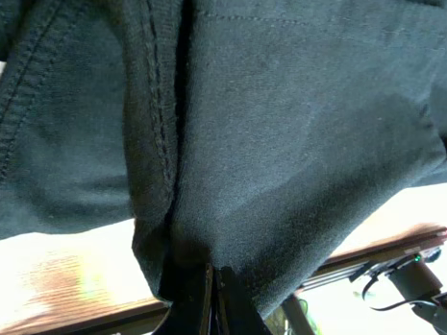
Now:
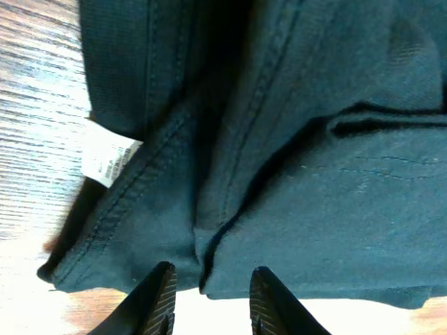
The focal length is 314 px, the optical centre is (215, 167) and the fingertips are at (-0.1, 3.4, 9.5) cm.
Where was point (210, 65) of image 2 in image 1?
out of view
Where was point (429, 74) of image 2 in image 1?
out of view
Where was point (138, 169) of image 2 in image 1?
[9, 89]
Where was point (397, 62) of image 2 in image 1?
out of view
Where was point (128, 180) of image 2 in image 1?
[2, 103]
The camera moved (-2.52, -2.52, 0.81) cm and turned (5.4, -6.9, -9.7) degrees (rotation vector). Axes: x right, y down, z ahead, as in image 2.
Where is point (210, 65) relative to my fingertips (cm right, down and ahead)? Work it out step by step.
Same point in image 1: out of view, so can't triangulate
Depth ≈ 9.1 cm
Right of the camera = (x - centre x) × depth / focal length = (210 - 215) × 9.1 / 314 = -0.1 cm
Down from the camera = (y - centre y) × depth / focal length = (65 - 167) × 9.1 / 314 = -3.0 cm
Offset = (right, down, depth) - fingertips = (-0.1, -3.0, 9.1) - (-0.1, 3.4, 9.5) = (0.0, -6.4, -0.4) cm
If I closed now, would that point be between the fingertips? no
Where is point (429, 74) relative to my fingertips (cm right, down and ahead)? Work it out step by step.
Same point in image 1: out of view, so can't triangulate
Depth ≈ 9.9 cm
Right of the camera = (x - centre x) × depth / focal length = (429 - 215) × 9.9 / 314 = 6.7 cm
Down from the camera = (y - centre y) × depth / focal length = (74 - 167) × 9.9 / 314 = -2.9 cm
Offset = (right, down, depth) - fingertips = (6.7, -2.9, 9.9) - (-0.1, 3.4, 9.5) = (6.8, -6.3, 0.4) cm
If I closed now, would that point be between the fingertips? no
